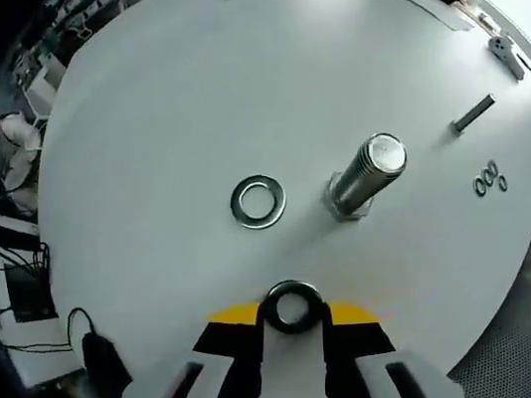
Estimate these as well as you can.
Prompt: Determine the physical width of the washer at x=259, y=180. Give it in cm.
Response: around 3.6cm

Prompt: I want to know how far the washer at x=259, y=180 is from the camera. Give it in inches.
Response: around 5.5in

